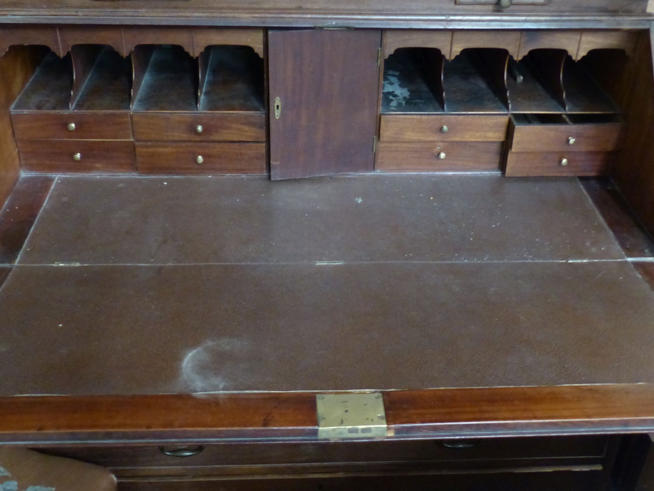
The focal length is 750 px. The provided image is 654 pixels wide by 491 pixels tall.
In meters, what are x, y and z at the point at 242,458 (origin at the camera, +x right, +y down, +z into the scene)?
(-0.16, 0.40, 1.44)

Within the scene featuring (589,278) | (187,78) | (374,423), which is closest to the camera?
(374,423)

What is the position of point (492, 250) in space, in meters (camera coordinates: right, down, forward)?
(0.32, 0.01, 1.45)

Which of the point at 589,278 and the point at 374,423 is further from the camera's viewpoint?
the point at 589,278

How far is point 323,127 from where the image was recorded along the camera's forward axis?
1.57 metres

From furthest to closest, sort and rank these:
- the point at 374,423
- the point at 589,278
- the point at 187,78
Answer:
the point at 187,78 → the point at 589,278 → the point at 374,423

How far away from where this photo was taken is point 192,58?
1.58 m

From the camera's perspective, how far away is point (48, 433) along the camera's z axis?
3.57ft

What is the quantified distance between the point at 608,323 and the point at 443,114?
557 millimetres

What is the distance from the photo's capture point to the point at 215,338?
1.25 m

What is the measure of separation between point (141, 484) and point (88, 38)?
0.87 meters

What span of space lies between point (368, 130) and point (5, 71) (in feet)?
2.47

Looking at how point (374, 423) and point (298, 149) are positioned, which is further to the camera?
point (298, 149)

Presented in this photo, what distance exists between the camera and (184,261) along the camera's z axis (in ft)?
4.60

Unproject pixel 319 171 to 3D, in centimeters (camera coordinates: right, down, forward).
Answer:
(-2, -16, 163)

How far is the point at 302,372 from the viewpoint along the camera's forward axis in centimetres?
119

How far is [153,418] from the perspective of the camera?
1.11m

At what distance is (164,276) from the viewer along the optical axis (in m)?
1.37

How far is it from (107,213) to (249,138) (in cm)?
33

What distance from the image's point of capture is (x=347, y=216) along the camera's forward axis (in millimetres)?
1537

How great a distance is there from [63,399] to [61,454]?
336 mm

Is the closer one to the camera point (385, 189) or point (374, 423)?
point (374, 423)

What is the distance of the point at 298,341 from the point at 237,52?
818 mm
